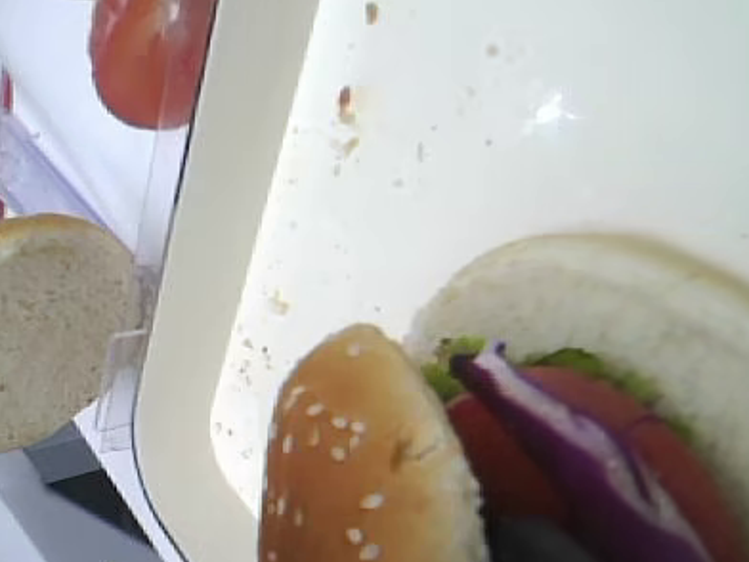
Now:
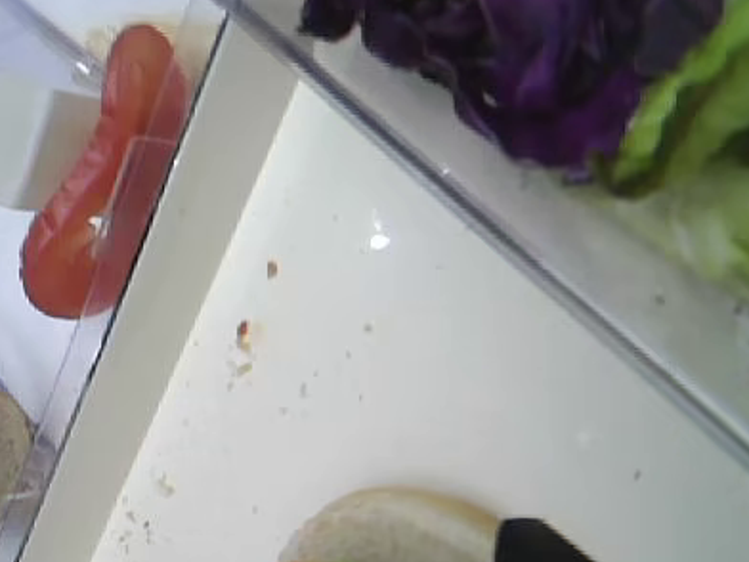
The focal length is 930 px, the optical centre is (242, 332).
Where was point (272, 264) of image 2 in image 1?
[371, 7]
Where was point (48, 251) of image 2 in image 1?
[115, 41]
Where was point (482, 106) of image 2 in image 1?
out of view
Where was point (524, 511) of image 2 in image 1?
[714, 235]
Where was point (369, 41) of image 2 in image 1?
out of view
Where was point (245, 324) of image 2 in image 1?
[346, 90]
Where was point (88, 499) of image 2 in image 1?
[201, 331]
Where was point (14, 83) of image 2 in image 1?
out of view
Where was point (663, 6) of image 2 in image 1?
out of view
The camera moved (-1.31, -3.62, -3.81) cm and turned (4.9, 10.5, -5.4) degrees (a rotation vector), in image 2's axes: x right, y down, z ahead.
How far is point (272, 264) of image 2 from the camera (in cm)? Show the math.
Match in image 1: (371, 7)
Lens distortion: small
Without the rotation = (371, 7) rotated by (-4.9, -10.5, 5.4) degrees = (224, 102)
Disparity in y = 102 - 264 = -162 px
Pixels from centre = 102 - 332 = -230 px
Depth = (focal length · move down - pixels from centre · move ahead) / disparity = (930 · (-3.62) - (-230) · (-3.81)) / (-162) = (-3366.6 - 876.3) / (-162) = -4242.9 / (-162) = 26.2 cm
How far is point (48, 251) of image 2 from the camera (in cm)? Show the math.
Match in image 1: (115, 41)
Lens distortion: small
Without the rotation = (115, 41) rotated by (-4.9, -10.5, 5.4) degrees = (-34, 98)
Disparity in y = 98 - 251 = -153 px
Pixels from centre = 98 - 332 = -234 px
Depth = (focal length · move down - pixels from centre · move ahead) / disparity = (930 · (-3.62) - (-234) · (-3.81)) / (-153) = (-3366.6 - 891.54) / (-153) = -4258.14 / (-153) = 27.8 cm
